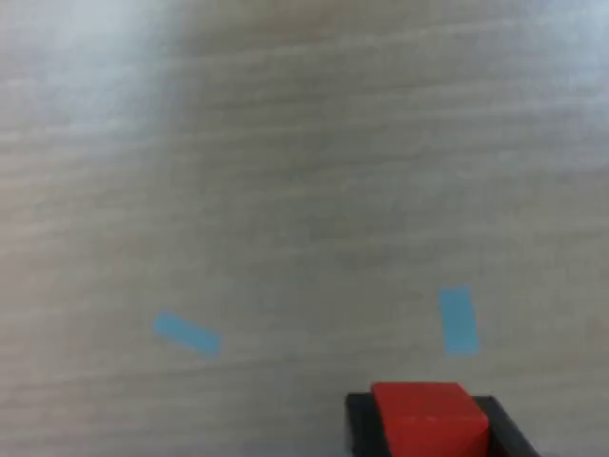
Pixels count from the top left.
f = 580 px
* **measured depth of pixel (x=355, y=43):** 7.3in.
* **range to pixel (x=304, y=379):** 8.0in.
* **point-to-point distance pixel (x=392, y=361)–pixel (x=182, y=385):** 2.9in.
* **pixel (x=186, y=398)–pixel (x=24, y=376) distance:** 2.2in.
